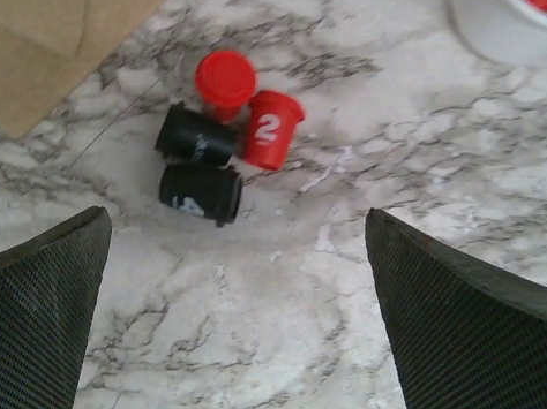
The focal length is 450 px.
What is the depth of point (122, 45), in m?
0.303
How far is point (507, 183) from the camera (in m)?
0.306
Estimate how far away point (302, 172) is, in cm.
29.0
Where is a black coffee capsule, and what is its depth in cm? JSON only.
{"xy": [203, 190], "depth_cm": 24.7}
